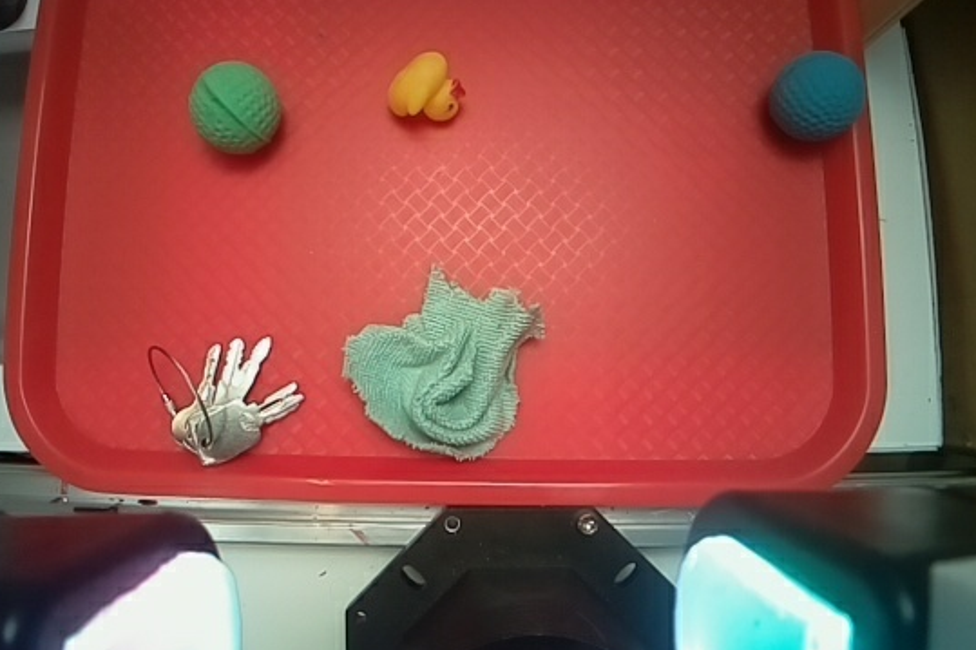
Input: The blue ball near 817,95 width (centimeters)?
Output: 4.2 centimeters.
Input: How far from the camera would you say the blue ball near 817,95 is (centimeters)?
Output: 25.6 centimeters.
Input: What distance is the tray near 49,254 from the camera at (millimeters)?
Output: 281 millimeters.
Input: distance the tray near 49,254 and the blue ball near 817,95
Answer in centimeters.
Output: 36.5 centimeters.
